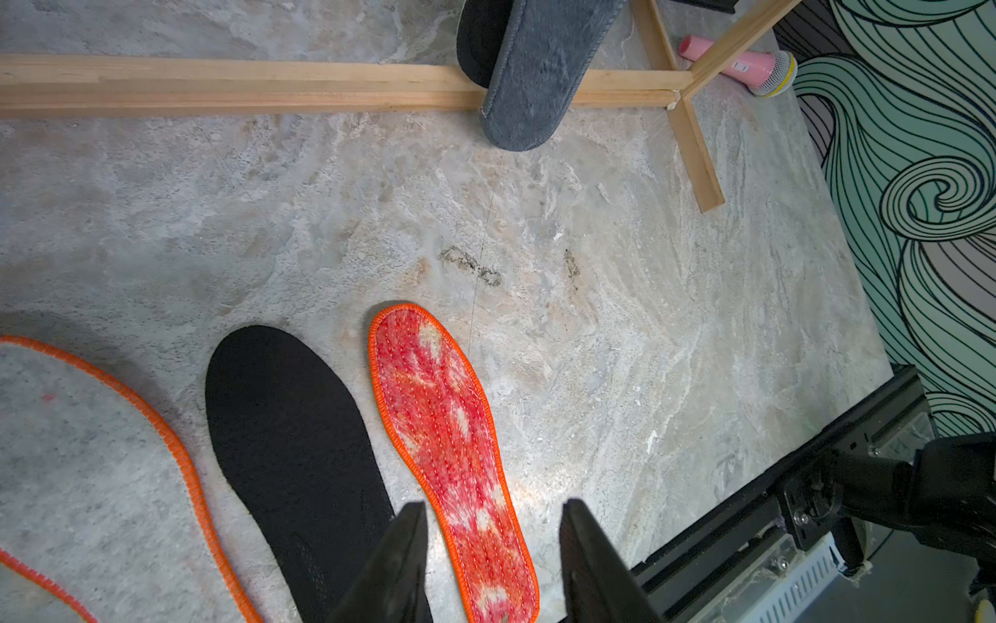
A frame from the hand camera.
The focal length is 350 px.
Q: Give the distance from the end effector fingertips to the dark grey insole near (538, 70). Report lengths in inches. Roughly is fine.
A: 10
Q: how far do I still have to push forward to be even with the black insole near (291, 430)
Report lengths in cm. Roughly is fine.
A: 11
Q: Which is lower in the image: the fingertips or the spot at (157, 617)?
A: the spot at (157, 617)
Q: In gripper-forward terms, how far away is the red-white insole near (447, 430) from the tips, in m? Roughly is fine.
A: 0.13
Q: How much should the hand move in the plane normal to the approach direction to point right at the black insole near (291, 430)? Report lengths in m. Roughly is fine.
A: left 0.13, down 0.07
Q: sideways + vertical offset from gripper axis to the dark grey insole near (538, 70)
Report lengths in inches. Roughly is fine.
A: right 1, up 5
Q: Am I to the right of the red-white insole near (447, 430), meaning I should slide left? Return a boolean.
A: true
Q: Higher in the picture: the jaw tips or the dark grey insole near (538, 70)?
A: the dark grey insole near (538, 70)
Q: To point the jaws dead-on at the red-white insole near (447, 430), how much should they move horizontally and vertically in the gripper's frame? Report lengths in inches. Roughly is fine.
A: left 1, down 4
